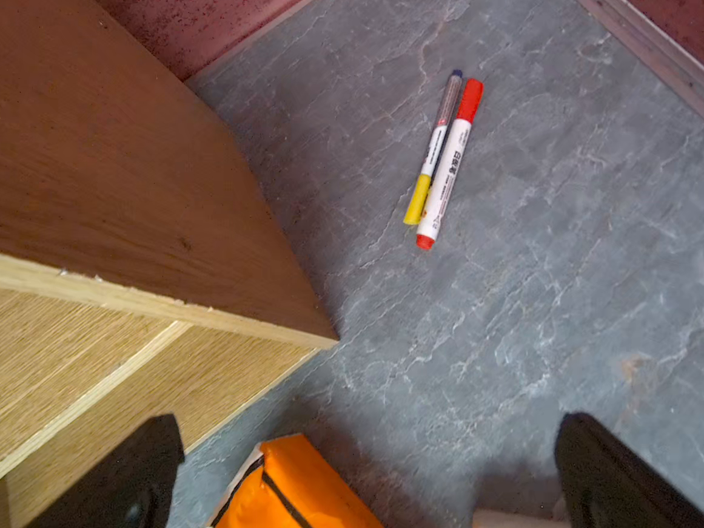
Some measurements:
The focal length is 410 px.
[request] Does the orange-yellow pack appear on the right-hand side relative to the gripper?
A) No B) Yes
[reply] A
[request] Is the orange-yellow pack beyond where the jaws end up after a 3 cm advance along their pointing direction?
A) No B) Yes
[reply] B
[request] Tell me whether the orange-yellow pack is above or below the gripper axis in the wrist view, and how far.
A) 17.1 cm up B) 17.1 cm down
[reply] B
